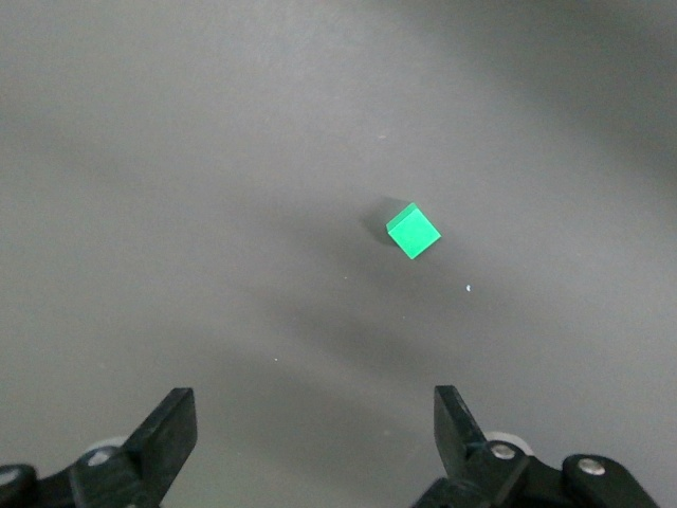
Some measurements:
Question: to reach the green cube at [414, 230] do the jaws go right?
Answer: yep

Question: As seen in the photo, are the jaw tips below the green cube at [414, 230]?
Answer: yep

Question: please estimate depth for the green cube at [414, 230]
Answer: 383mm

